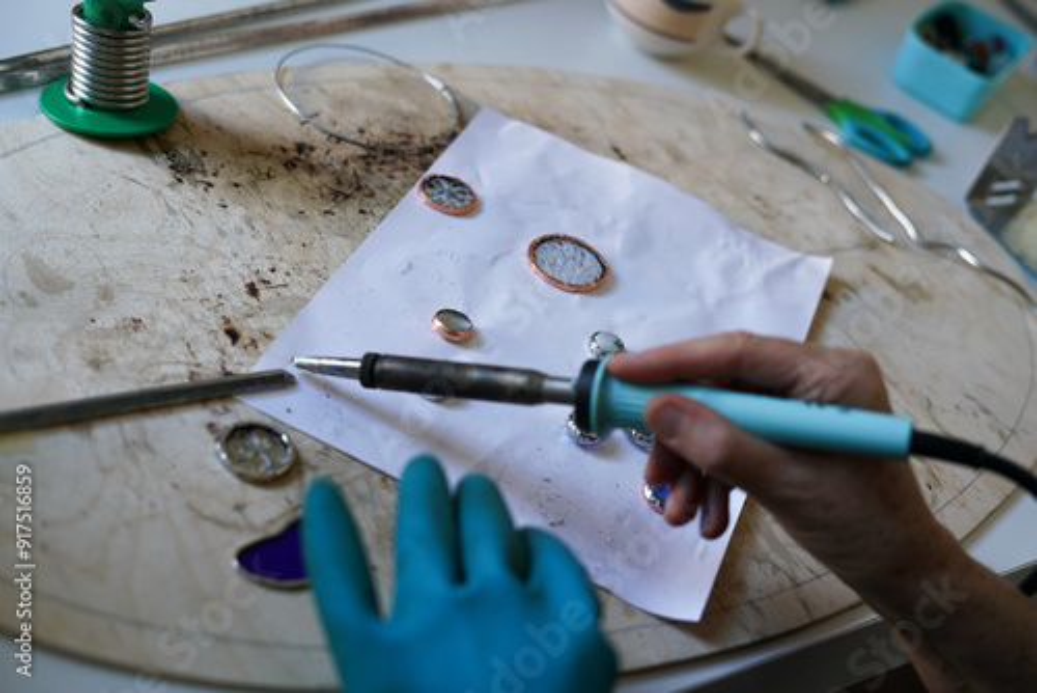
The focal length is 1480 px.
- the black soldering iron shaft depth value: 20.9 inches
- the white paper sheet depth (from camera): 24.3 inches
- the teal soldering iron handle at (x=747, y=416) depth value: 19.8 inches
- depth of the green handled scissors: 32.8 inches
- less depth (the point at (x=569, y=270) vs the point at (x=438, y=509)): The point at (x=438, y=509)
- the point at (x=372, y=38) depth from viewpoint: 30.1 inches
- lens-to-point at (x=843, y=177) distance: 31.0 inches
